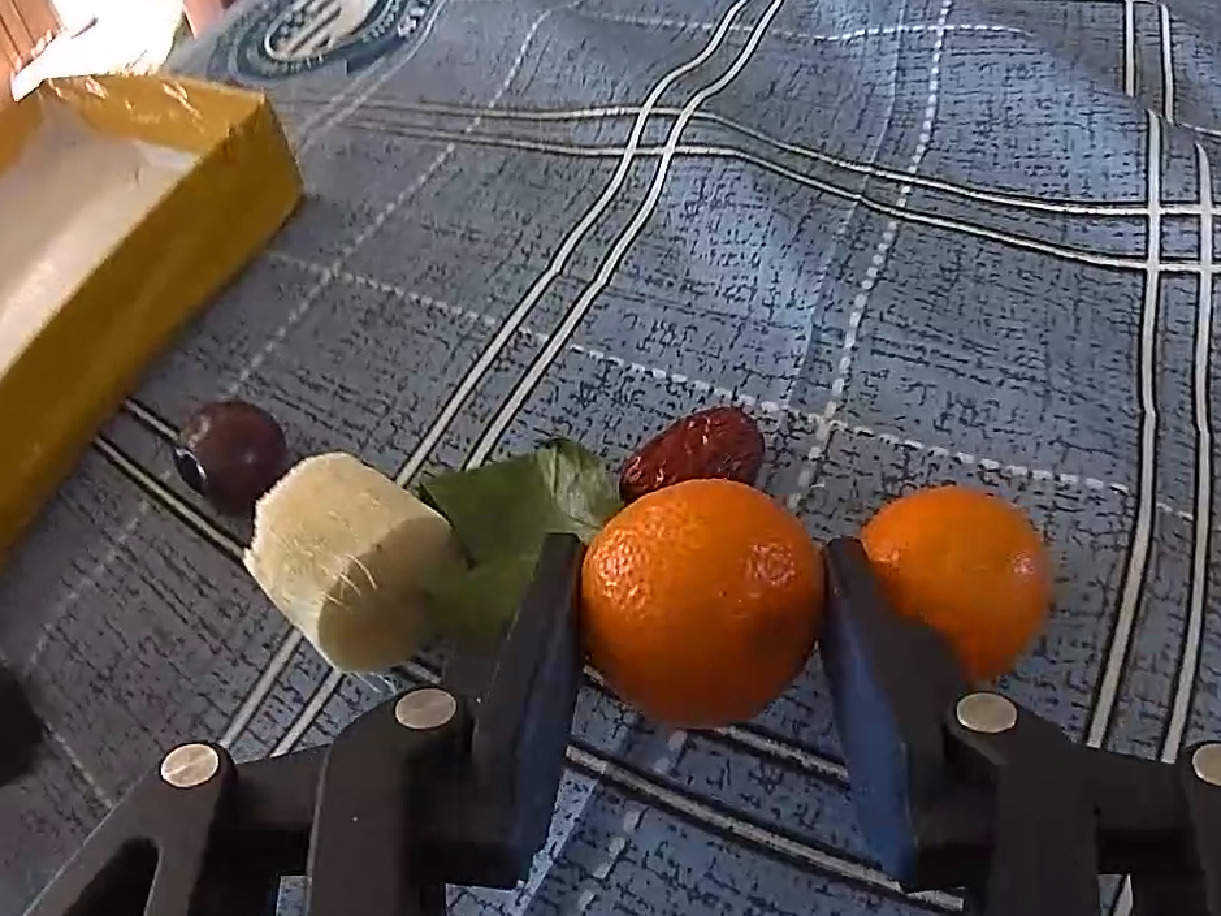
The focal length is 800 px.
Split the photo with one vertical cut so the orange located at (704,582) and the dark purple fruit located at (234,453) land in different parts: is the dark purple fruit located at (234,453) in the right or left part? Answer: left
Suppose a hand passes sideways just in front of the lens, blocking the dark purple fruit located at (234,453) earlier than the orange located at (704,582). From which side, right or left, did it enter? Answer: left
